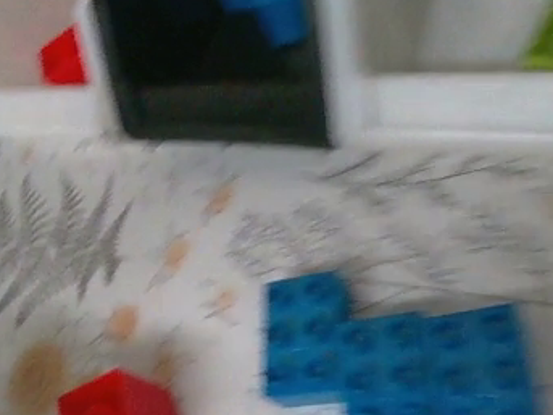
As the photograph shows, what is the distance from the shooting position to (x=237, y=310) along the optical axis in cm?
28.0

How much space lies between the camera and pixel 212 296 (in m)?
0.29

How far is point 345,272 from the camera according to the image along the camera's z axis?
26.5cm

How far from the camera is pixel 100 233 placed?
342 mm

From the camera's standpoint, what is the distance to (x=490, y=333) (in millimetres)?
209

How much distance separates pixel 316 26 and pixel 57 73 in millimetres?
209

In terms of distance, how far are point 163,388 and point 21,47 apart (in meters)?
0.24

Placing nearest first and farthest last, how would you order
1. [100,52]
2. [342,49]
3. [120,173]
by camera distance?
1. [342,49]
2. [100,52]
3. [120,173]

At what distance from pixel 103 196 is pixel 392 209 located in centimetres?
17.0

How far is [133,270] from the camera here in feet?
1.04

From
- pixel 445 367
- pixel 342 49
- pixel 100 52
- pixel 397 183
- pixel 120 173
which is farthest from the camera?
pixel 120 173

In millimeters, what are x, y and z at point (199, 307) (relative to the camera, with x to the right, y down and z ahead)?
(-36, 47, 289)

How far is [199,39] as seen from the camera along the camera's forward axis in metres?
0.36

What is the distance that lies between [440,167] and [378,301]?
0.06 metres

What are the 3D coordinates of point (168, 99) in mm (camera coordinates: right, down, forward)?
(-51, -50, 300)

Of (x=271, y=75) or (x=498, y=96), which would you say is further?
(x=271, y=75)

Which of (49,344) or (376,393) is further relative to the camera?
(49,344)

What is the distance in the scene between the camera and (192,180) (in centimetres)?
33.0

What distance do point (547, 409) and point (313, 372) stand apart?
8.0 cm

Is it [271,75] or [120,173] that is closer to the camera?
[271,75]

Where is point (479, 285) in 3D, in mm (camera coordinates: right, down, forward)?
(76, 29, 238)

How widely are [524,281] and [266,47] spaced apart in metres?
0.19

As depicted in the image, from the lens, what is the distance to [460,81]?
0.23 metres
